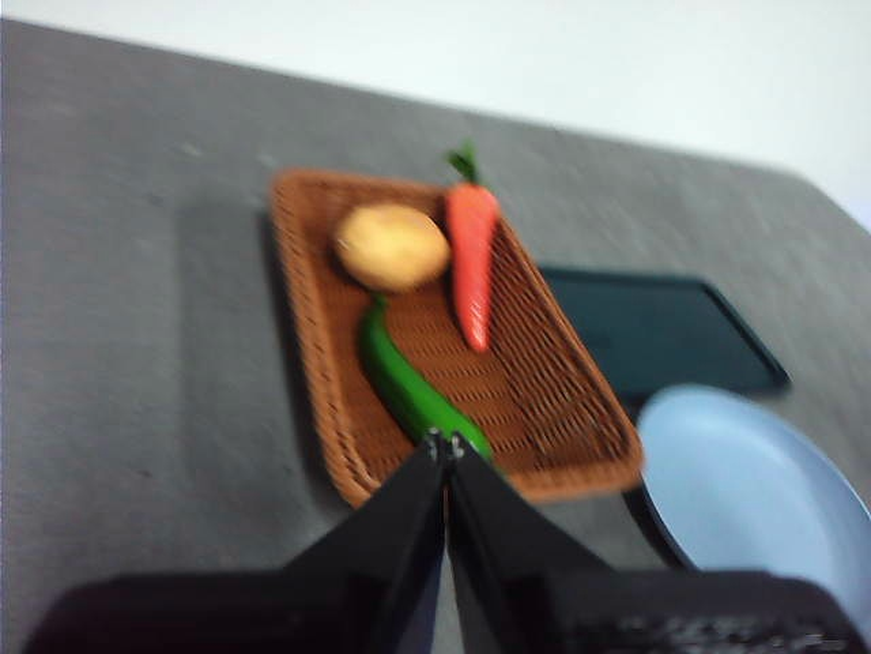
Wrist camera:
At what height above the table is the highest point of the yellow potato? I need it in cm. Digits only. 7.0
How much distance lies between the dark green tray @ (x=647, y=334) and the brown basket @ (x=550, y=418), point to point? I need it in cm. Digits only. 19.9
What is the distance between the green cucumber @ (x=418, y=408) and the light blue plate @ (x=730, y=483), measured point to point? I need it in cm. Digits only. 26.5
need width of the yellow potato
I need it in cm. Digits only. 8.4
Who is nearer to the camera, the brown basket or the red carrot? brown basket
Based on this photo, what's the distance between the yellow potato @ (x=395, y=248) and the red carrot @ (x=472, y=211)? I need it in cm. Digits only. 8.6
